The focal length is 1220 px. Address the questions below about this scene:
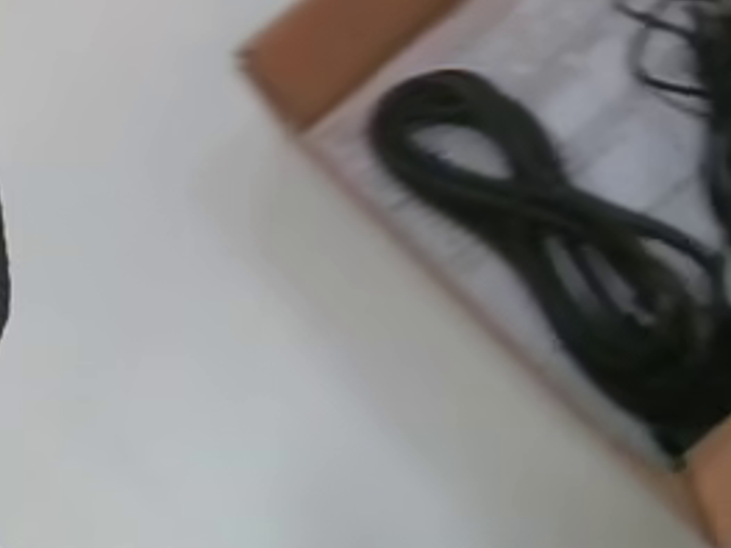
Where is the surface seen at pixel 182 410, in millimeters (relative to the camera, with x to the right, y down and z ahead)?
(-67, 49, 449)

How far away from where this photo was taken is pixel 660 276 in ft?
1.252

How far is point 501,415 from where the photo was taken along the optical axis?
0.400m

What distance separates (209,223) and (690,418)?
0.207 meters

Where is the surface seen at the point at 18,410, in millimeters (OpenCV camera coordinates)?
(-136, 52, 478)

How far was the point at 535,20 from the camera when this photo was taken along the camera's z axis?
0.468 m

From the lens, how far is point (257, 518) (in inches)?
16.41

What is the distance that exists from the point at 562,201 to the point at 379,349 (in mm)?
82

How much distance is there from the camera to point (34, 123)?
0.555 m

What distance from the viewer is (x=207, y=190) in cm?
49.4

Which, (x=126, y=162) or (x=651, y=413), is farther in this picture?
(x=126, y=162)

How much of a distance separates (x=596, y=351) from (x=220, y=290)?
153 mm

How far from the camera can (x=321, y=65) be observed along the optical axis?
0.470 m

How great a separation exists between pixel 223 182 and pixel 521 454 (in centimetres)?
17.4

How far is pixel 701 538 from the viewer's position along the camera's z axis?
0.360m

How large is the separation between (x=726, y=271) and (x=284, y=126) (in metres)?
0.191

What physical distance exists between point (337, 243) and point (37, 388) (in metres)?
0.133

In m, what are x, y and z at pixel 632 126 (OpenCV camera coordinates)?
(0.094, -0.053, 0.430)

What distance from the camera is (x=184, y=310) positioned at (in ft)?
1.544
